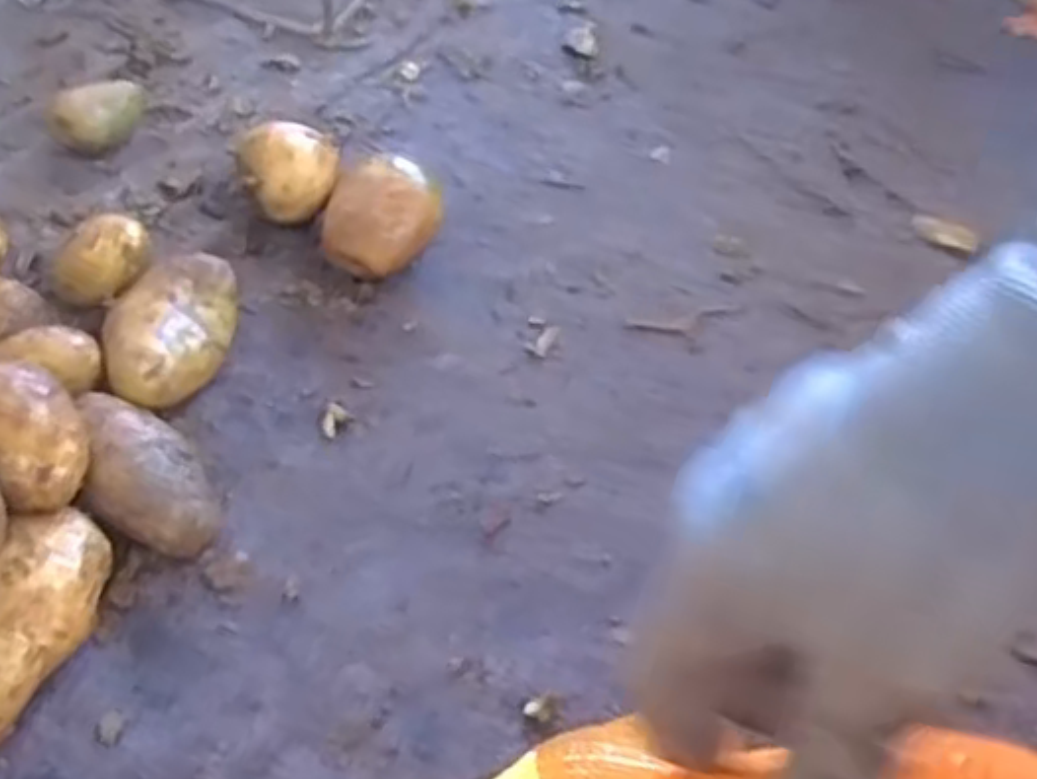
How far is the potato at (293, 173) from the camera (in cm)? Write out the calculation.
Endpoints: (287, 121), (287, 226)
True span ≈ 6.7 cm
Span in the image = 226 - 121 = 105 px
Focal length ≈ 1180 px
Distance from the camera = focal length · true span / span in the image = 1180 · 6.7 / 105 = 75.3 cm
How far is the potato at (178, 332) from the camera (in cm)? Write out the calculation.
Endpoints: (169, 257), (169, 410)
True span ≈ 8.8 cm
Span in the image = 410 - 257 = 153 px
Distance from the camera = focal length · true span / span in the image = 1180 · 8.8 / 153 = 67.9 cm
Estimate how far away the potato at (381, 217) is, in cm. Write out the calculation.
Endpoints: (379, 154), (379, 280)
True span ≈ 7.9 cm
Span in the image = 280 - 154 = 126 px
Distance from the camera = focal length · true span / span in the image = 1180 · 7.9 / 126 = 74.0 cm
